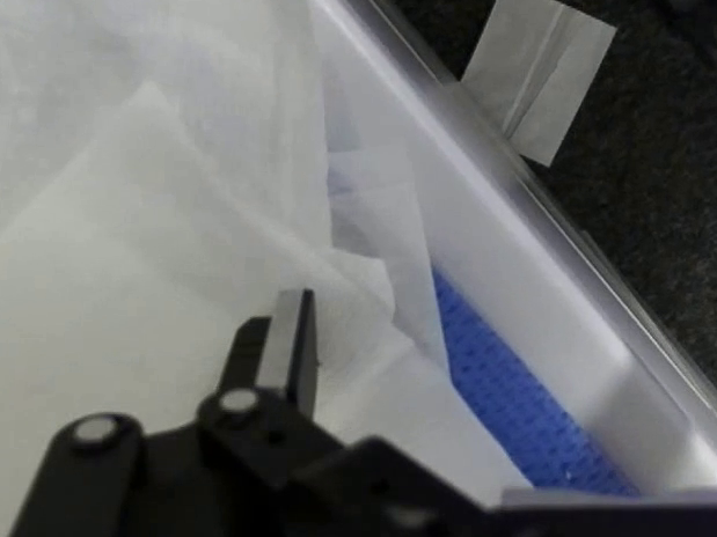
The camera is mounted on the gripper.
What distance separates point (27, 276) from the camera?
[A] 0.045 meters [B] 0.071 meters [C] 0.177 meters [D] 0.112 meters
[C] 0.177 meters
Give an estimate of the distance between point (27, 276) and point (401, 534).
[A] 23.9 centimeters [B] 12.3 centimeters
[B] 12.3 centimeters
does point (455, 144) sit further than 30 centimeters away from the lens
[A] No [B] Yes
[A] No
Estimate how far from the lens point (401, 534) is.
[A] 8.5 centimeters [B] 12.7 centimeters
[A] 8.5 centimeters
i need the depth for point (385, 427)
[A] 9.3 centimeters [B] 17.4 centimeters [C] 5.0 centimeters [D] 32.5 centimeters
[B] 17.4 centimeters
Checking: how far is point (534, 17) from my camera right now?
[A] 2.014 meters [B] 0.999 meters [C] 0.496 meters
[B] 0.999 meters
